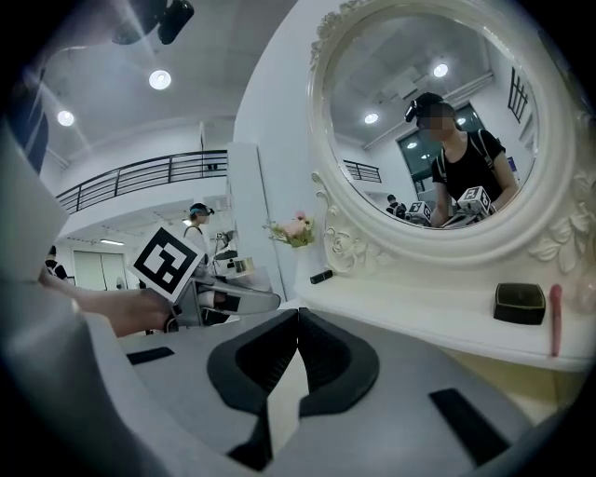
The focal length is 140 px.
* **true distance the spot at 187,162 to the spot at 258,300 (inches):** 161.4
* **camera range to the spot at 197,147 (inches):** 111.4
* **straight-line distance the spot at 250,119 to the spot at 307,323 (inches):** 72.7
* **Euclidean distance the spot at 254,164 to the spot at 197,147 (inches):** 133.1
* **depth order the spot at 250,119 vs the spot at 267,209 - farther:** spot at 250,119
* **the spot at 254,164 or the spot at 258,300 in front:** spot at 258,300
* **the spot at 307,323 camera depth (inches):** 3.5
